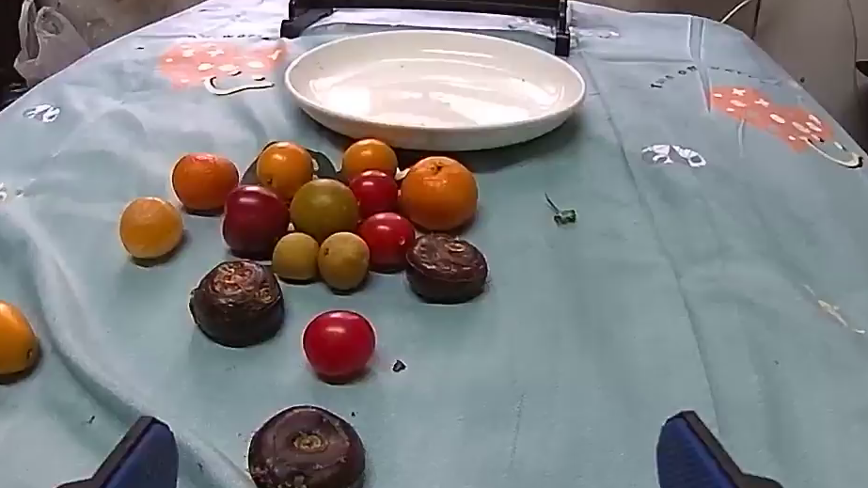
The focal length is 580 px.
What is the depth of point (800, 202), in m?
0.361
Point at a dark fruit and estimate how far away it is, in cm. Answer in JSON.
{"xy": [304, 453], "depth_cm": 19.5}
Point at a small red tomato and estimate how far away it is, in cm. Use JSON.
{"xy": [340, 338], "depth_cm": 24.1}
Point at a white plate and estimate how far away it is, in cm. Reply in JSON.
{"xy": [403, 88], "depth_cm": 51.7}
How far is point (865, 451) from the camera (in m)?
0.194
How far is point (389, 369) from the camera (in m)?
0.253
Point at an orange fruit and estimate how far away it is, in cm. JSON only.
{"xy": [439, 195], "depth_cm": 32.8}
